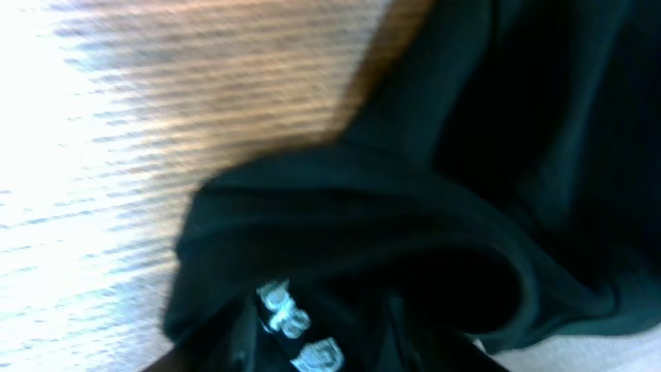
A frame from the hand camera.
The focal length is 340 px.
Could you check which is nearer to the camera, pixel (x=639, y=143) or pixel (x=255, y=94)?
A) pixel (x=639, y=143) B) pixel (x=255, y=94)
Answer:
B) pixel (x=255, y=94)
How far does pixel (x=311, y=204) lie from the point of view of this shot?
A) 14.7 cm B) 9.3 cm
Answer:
B) 9.3 cm
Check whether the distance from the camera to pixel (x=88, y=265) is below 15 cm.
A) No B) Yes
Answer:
B) Yes
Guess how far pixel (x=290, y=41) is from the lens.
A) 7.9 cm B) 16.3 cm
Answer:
A) 7.9 cm
